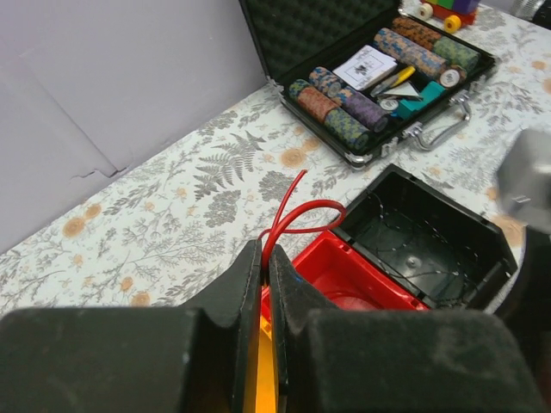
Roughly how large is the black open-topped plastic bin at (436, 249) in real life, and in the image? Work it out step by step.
True size: about 18.1 cm
Edge pixels: (363, 192), (497, 292)
Size in pixels = sqrt((497 - 363)^2 + (292 - 192)^2) = 167 px
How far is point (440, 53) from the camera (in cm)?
55.3
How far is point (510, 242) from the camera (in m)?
0.419
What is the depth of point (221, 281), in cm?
9.7
